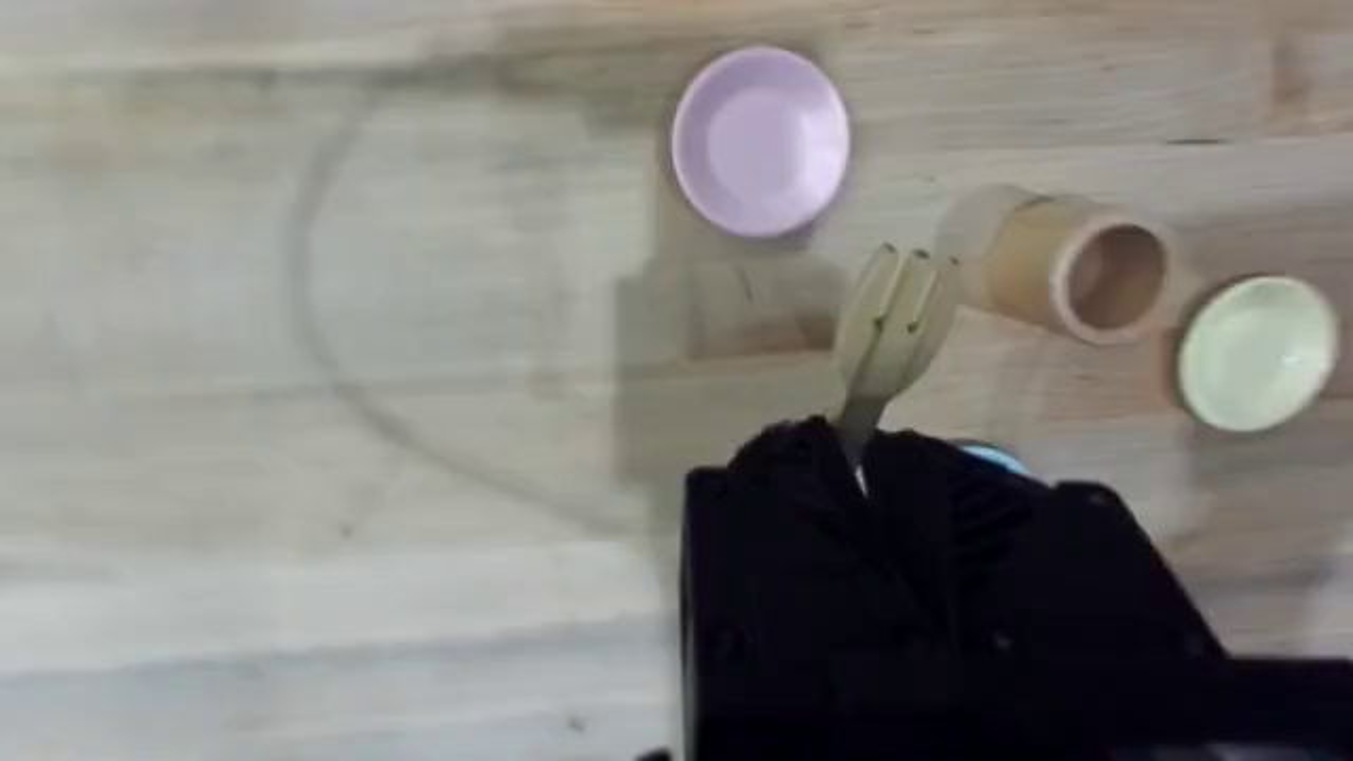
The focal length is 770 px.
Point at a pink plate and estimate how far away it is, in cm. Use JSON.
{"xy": [764, 125], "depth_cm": 34.4}
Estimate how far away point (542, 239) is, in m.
0.353
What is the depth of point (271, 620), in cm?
39.2
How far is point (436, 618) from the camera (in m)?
0.399
